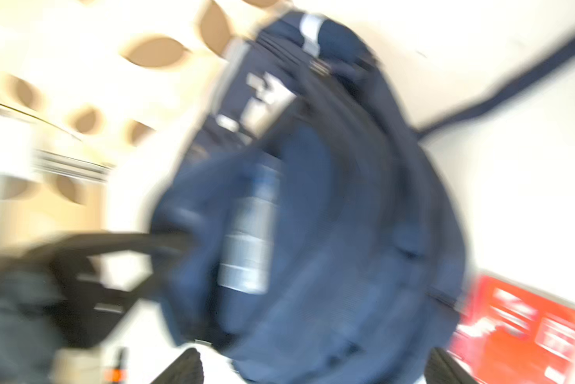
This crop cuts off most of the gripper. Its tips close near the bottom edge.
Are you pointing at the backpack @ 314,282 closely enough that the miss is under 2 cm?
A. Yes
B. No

B

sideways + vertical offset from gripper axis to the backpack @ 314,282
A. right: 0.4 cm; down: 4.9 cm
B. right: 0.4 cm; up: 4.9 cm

A

